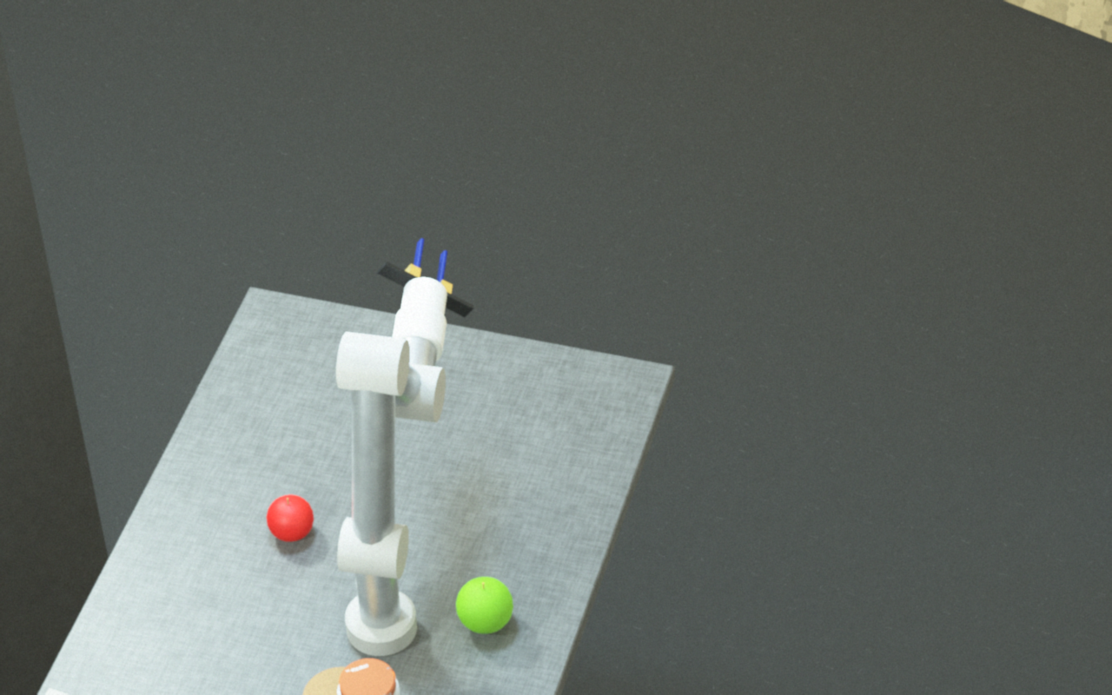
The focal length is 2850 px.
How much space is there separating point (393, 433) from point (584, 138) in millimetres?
2138

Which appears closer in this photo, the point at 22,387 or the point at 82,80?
the point at 22,387

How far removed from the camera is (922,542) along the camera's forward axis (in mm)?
4806

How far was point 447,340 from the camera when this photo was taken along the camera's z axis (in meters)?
4.086

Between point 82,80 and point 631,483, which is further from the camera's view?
point 82,80

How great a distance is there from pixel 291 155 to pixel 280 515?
186.7 cm

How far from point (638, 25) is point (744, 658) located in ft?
5.424

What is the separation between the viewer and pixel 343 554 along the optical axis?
3.567 metres

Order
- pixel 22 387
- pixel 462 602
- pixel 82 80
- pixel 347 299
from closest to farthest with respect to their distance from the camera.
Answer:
1. pixel 462 602
2. pixel 22 387
3. pixel 347 299
4. pixel 82 80

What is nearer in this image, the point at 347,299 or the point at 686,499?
the point at 686,499

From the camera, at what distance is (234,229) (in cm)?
540.1

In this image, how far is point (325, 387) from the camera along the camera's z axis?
13.206 ft

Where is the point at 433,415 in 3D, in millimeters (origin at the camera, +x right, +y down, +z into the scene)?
(-153, 85, 3543)

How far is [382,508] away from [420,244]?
1.255ft

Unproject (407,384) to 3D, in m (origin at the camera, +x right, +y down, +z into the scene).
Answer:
(-0.183, 0.045, 3.501)

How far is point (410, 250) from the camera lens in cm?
534.8

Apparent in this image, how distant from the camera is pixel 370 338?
345.2 cm

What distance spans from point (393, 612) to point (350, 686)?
0.190m

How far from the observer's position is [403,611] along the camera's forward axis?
3687 mm

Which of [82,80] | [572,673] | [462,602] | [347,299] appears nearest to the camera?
[462,602]

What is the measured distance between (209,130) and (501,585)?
2149mm

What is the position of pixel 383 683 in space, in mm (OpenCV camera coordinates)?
(-211, 411, 3489)

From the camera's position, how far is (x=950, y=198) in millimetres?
5415
